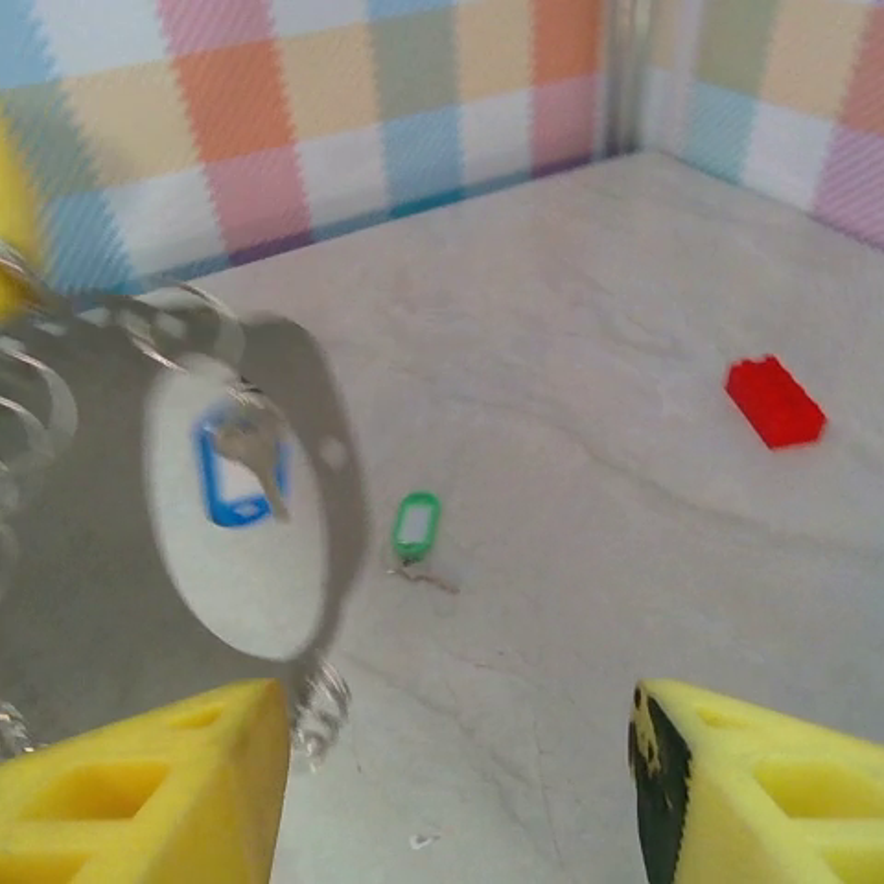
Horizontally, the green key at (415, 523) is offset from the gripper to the left.
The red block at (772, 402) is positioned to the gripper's right.
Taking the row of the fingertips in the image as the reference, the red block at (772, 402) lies above it.
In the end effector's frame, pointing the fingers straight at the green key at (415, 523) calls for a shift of 0.021 m left and 0.142 m down.
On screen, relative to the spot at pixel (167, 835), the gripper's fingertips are higher.
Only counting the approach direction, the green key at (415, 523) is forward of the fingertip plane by 0.269 m.
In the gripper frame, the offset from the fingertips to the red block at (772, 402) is 0.192 m right, 0.097 m down and 0.334 m forward.
